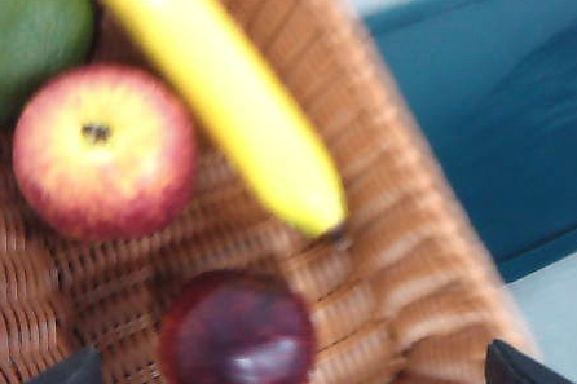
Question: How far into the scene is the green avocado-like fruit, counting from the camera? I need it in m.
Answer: 0.241

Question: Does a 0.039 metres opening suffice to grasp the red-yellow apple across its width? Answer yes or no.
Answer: no

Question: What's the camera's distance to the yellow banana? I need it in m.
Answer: 0.258

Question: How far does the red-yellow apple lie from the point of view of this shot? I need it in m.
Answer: 0.218

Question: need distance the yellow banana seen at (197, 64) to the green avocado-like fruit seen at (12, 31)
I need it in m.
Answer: 0.075

